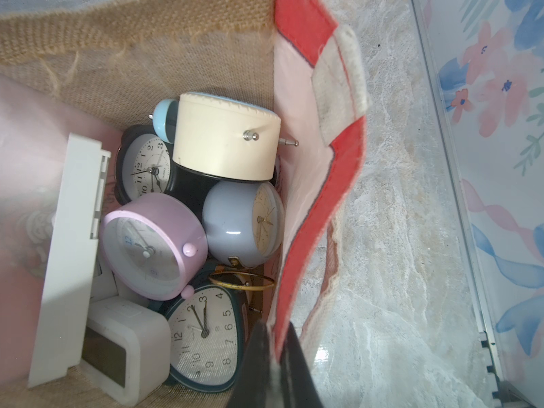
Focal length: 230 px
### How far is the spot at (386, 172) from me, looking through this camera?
33.9 cm

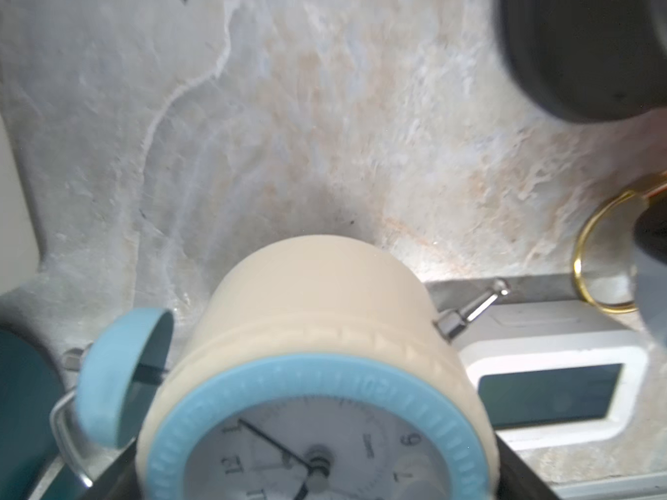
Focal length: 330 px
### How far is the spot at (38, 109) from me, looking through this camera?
11.5 cm

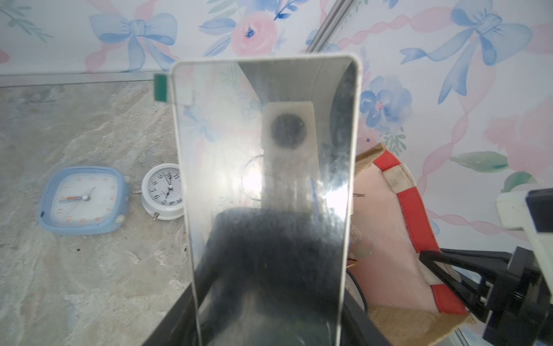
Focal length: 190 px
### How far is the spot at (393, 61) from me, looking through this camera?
50.6 cm

